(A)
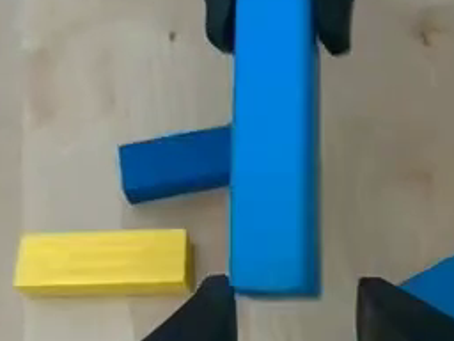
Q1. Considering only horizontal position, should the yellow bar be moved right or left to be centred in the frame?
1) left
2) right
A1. 2)

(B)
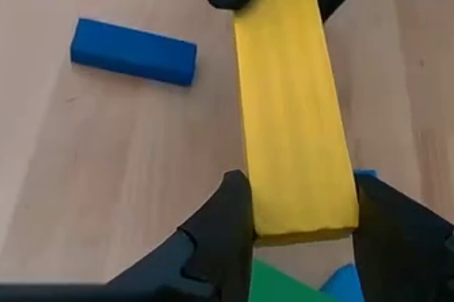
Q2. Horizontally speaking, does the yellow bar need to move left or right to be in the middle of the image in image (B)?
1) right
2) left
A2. 2)

